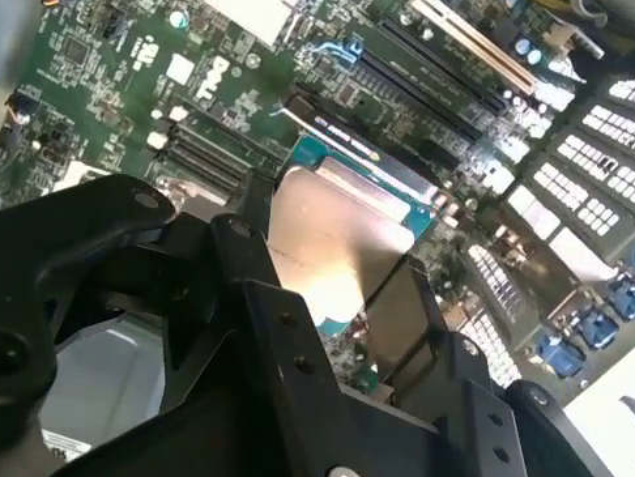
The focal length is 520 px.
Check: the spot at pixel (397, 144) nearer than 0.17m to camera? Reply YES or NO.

NO

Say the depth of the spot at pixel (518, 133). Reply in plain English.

It's roughly 0.322m from the lens.

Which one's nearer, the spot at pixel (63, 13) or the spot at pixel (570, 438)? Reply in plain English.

The spot at pixel (570, 438) is nearer.

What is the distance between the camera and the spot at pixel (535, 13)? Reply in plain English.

Close to 0.289m.

